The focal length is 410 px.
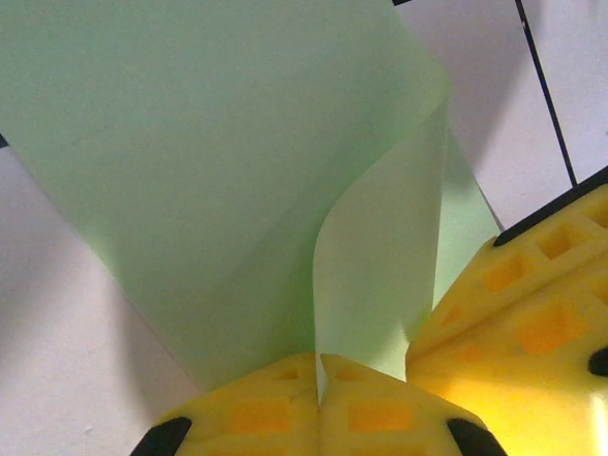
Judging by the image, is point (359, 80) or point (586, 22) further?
point (586, 22)

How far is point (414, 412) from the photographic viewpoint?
0.220 feet

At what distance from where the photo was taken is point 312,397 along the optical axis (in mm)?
71

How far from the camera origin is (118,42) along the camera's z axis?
3.01 inches

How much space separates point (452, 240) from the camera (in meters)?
0.12

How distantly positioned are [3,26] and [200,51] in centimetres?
3.3

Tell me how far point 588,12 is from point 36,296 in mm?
218

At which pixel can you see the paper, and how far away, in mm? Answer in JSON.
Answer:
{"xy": [207, 131], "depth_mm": 85}

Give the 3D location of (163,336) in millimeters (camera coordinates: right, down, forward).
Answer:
(-27, 21, 80)

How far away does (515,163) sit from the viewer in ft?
0.46

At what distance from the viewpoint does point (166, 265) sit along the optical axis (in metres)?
0.08

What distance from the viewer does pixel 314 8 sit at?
0.10 meters

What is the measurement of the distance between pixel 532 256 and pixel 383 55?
0.210ft

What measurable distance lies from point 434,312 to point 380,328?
1.9 cm

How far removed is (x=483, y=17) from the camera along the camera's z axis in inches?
5.21

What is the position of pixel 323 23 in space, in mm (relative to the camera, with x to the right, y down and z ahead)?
(5, -50, 100)

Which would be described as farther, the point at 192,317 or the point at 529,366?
the point at 192,317
